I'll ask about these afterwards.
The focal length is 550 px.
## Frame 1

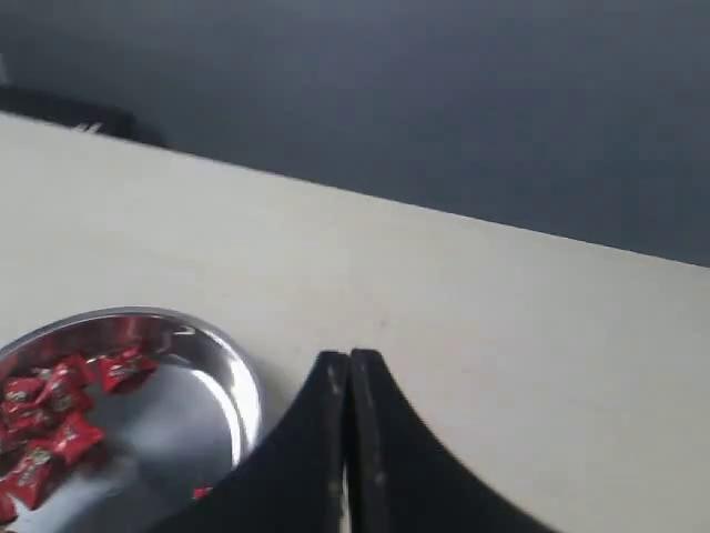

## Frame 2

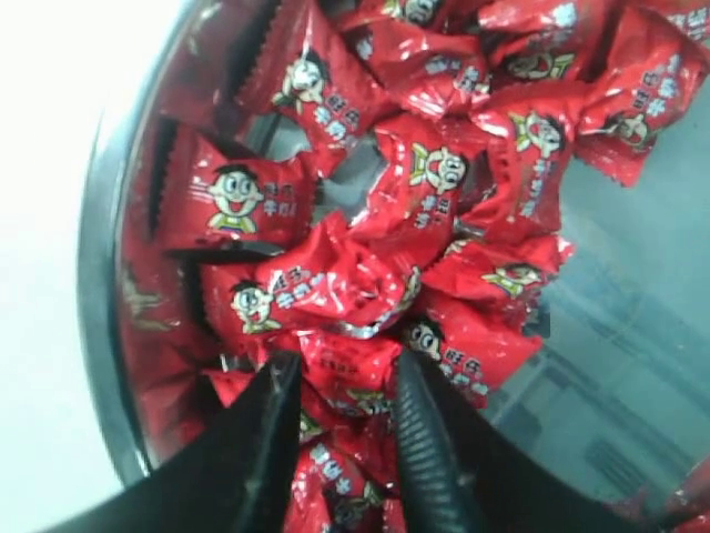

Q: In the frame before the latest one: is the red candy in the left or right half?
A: Left.
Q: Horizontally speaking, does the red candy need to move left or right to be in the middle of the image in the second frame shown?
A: Left.
